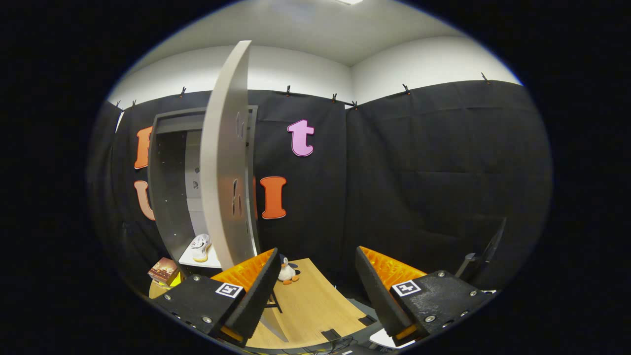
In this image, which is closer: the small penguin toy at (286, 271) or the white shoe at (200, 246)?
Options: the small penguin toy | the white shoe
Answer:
the white shoe
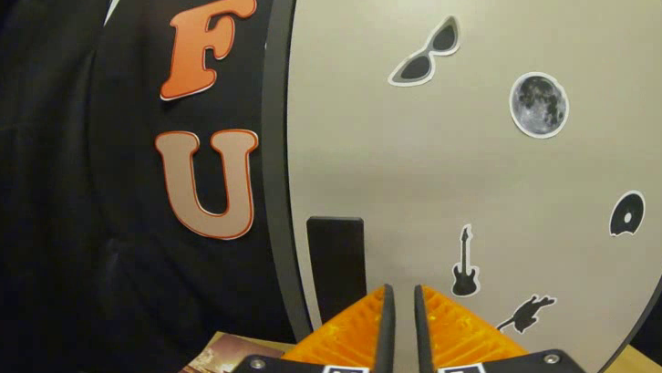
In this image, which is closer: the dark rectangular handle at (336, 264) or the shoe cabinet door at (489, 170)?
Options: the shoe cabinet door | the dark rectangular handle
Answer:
the shoe cabinet door
